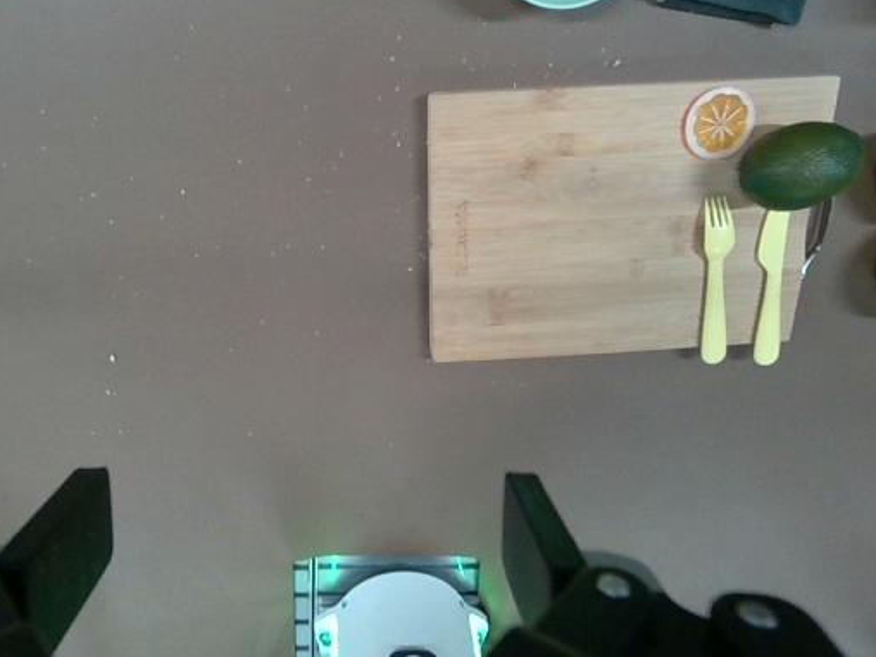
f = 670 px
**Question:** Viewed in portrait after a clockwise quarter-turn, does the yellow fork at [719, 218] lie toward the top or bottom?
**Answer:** Bottom

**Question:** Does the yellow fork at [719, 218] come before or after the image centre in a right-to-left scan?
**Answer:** Before

